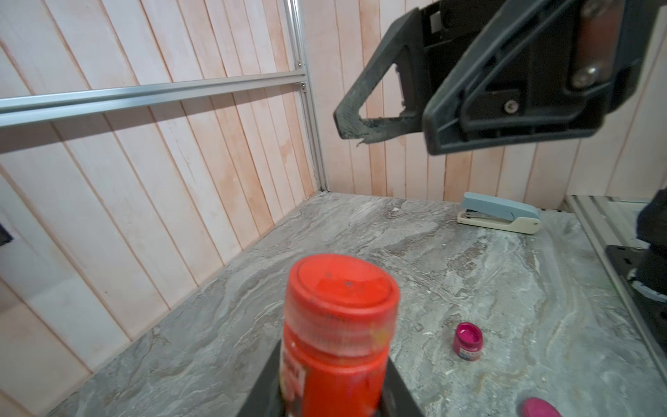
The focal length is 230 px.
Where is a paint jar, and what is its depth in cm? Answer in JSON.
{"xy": [341, 297], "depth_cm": 5.8}
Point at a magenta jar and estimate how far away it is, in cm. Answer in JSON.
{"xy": [469, 341], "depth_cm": 30.4}
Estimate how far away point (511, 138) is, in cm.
10.7
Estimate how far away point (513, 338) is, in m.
0.32
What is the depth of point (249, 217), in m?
0.64
